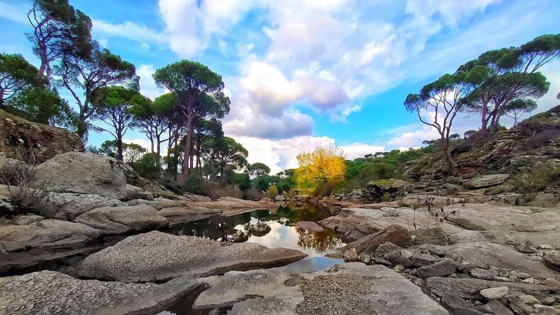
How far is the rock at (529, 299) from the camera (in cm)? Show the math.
Opposite edges: (517, 297), (540, 302)
Real size ≈ 35.4 cm
Apparent size = √((540 − 517)² + (302 − 297)²) = 24 px
Focal length ≈ 240 px
Depth = focal length × real size / apparent size = 240 × 35.4 / 24 = 354.0 cm
